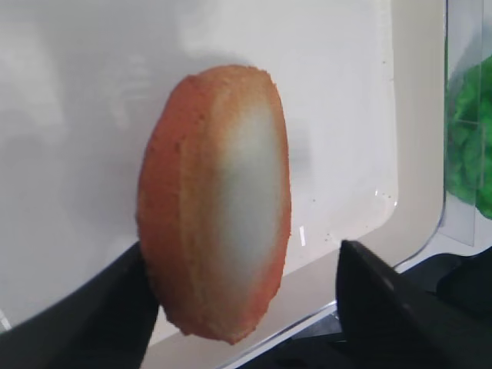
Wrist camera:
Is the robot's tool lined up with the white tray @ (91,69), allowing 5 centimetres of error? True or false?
false
